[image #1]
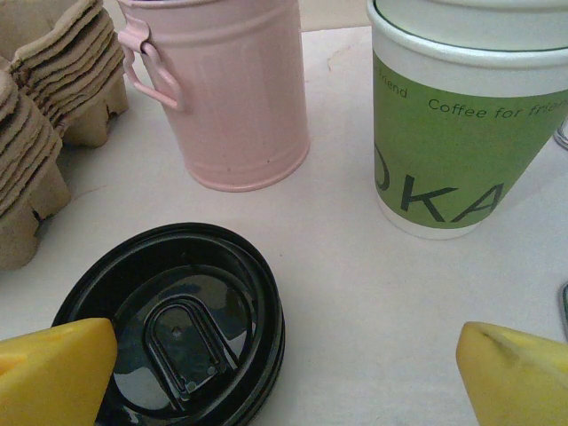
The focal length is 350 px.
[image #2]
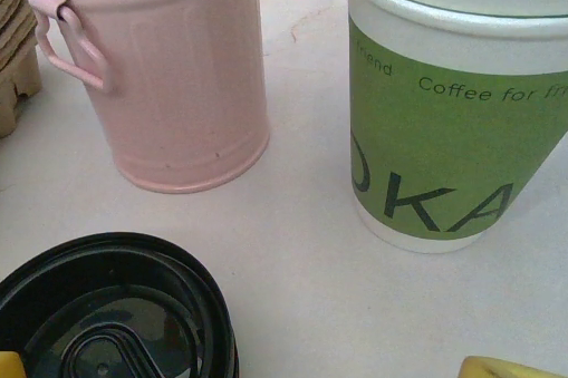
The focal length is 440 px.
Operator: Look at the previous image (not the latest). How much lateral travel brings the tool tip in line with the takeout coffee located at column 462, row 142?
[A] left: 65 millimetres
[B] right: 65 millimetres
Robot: [B]
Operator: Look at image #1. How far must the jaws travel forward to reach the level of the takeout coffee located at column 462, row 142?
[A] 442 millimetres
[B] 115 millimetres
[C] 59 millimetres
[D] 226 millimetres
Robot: [C]
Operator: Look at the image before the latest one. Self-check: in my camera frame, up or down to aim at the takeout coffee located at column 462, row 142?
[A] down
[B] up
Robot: [B]
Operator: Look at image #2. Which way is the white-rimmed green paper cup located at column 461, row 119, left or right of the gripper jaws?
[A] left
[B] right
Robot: [B]
